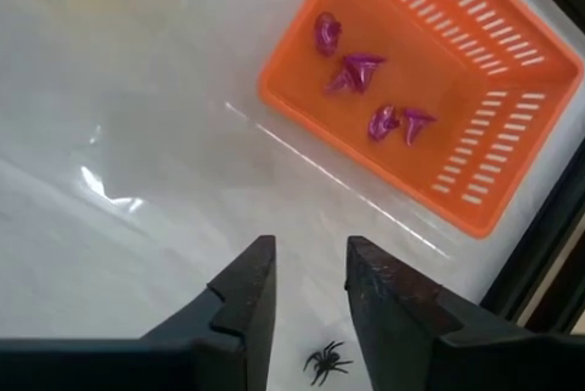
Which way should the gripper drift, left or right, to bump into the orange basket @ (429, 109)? right
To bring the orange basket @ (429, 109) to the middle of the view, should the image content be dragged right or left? left
